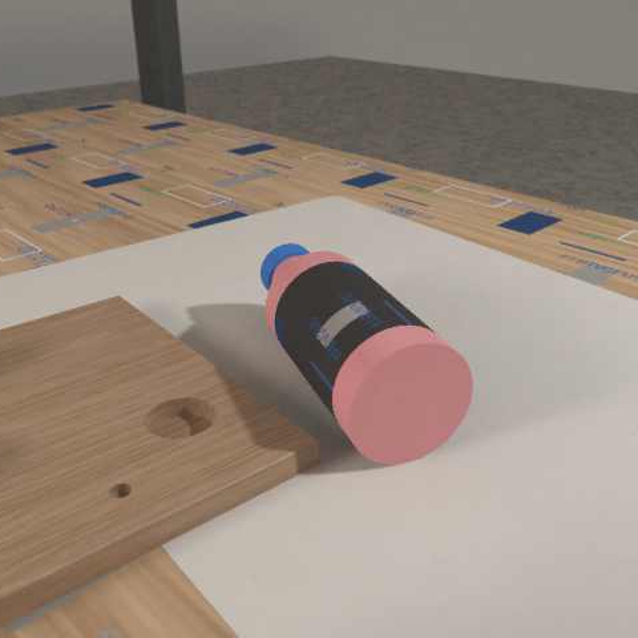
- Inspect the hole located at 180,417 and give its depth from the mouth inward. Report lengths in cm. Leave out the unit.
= 0.9
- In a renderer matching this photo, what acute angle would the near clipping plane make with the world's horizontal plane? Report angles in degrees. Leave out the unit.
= 63
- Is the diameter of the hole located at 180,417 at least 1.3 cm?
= Yep
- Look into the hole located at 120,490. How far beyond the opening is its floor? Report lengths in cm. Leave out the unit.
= 0.4
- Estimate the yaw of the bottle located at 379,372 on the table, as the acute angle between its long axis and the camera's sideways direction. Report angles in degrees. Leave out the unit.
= 68
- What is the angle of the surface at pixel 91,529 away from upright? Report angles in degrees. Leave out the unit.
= 90
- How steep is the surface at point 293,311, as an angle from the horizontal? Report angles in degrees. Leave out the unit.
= 61
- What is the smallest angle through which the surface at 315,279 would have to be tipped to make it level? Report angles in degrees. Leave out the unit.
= 24
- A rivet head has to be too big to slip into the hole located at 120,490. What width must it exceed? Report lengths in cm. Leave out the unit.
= 0.8
